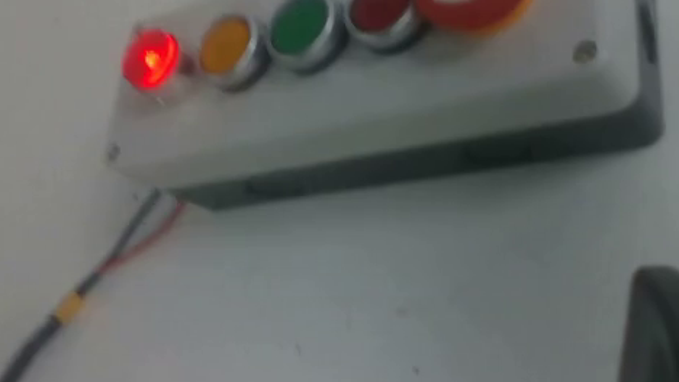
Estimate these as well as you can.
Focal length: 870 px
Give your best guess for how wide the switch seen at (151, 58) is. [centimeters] 2.4 cm.
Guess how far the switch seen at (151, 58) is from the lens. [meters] 0.333 m.
